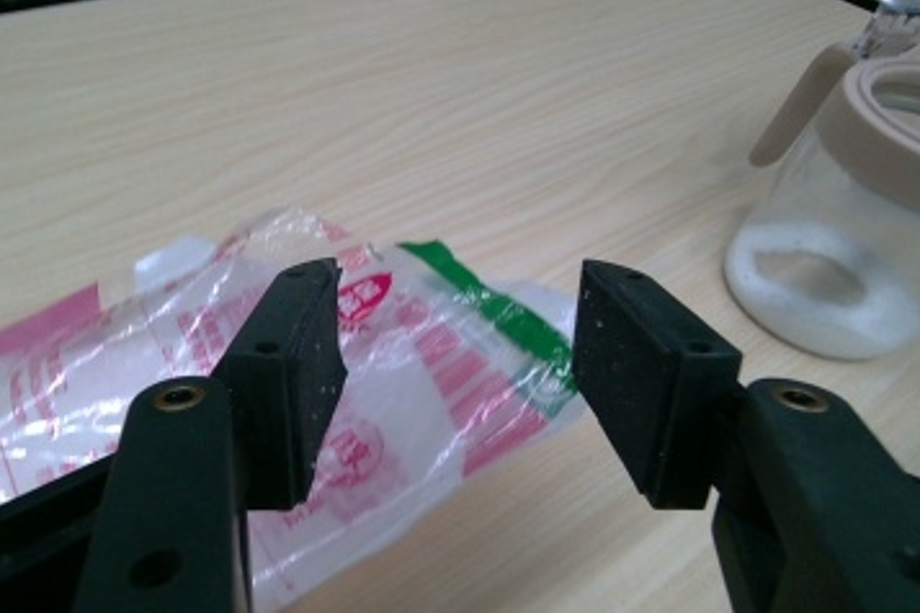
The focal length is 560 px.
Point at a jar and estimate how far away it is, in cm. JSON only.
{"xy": [869, 240], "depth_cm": 19.4}
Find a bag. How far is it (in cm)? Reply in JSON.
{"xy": [70, 382], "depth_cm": 15.3}
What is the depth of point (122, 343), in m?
0.161
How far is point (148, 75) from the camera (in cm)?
34.1
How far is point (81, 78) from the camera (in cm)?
33.6
